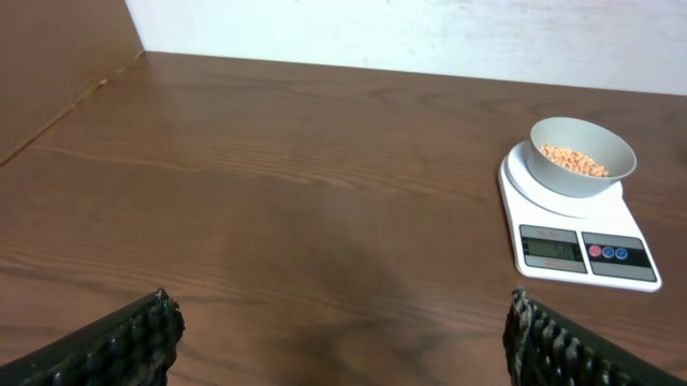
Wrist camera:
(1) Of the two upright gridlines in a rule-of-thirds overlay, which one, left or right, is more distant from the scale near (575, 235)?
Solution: left
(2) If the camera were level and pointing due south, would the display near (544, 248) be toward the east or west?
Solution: west
